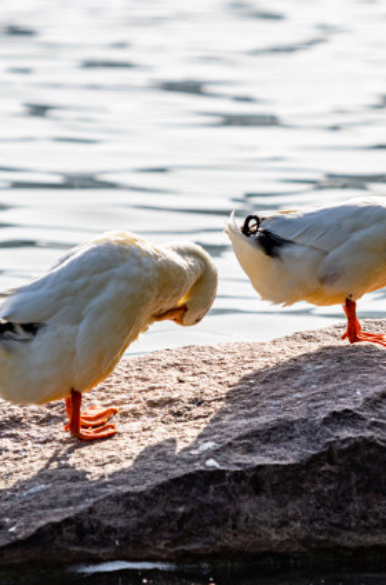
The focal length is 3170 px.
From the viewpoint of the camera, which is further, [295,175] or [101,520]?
[295,175]

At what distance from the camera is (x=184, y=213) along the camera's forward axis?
24.0m

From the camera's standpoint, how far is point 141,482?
12092 mm

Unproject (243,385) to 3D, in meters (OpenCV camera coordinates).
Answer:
(0.22, 0.40, 13.68)

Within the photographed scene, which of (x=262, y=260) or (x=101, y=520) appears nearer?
(x=101, y=520)

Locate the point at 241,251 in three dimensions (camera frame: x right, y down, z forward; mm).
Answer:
(228, -189, 14739)

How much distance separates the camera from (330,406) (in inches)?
496

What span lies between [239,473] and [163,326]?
8.44 metres

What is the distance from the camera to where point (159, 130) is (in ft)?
96.1

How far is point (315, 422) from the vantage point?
12463mm

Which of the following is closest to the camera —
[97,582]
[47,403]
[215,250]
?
[97,582]

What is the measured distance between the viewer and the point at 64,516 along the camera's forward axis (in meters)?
11.8

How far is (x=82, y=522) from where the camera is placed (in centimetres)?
1182

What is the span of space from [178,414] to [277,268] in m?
1.41

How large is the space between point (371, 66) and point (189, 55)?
2.09m

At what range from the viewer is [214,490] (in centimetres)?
1201

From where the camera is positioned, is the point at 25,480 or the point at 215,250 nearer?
the point at 25,480

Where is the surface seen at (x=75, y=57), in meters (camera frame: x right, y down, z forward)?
(-1.32, -2.62, 35.34)

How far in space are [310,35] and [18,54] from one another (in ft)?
14.5

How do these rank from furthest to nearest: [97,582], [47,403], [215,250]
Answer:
[215,250]
[47,403]
[97,582]

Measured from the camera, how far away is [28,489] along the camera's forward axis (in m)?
12.3

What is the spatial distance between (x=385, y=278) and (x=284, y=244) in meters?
0.67

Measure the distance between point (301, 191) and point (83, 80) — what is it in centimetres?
849
